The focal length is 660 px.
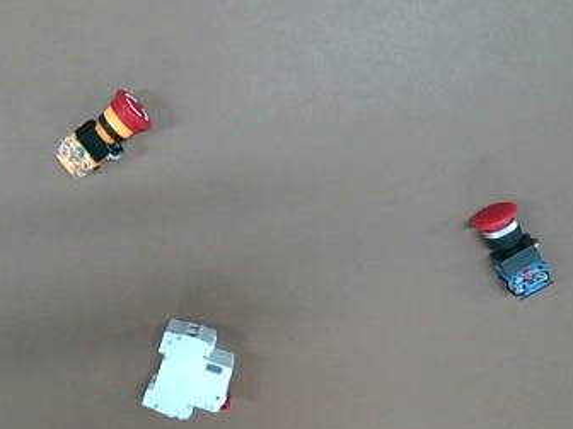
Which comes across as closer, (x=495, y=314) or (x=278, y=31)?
(x=278, y=31)

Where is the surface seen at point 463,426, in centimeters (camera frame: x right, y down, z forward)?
(16.4, 19.8, 60.9)

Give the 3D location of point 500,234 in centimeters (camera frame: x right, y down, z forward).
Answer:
(17.5, 1.7, 54.9)

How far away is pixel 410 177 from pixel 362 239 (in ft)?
0.22

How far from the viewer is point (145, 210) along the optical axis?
572 mm

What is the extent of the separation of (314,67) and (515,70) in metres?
0.17

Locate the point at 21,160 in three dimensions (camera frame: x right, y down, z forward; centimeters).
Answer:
(-22.9, -4.6, 56.3)

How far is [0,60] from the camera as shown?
0.55 metres

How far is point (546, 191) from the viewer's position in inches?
22.51

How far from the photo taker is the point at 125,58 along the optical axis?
0.55m

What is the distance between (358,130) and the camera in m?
0.56

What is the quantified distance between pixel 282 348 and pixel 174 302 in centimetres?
10.6

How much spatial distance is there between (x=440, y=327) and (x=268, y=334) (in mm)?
155

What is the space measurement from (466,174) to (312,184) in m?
0.13

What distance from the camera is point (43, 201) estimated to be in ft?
1.87

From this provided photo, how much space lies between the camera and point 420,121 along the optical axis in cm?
56.1

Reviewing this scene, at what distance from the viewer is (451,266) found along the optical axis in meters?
0.58

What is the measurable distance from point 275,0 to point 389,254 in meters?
0.23

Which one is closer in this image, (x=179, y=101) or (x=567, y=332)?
(x=179, y=101)

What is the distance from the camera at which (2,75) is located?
55.0 centimetres
